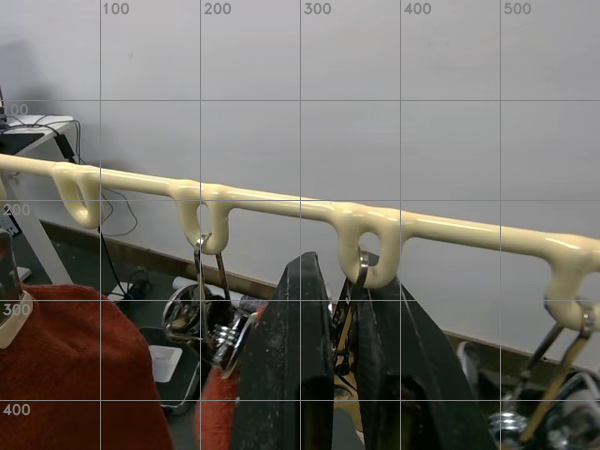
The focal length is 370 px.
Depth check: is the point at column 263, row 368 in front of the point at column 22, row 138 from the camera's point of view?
yep
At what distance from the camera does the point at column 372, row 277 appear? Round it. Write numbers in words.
eight centimetres
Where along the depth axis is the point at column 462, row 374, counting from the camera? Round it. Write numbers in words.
six centimetres
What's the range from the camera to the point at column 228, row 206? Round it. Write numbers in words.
nine centimetres
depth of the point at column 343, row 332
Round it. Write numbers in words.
eight centimetres
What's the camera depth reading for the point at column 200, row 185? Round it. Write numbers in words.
nine centimetres
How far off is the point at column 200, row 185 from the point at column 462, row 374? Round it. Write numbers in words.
seven centimetres
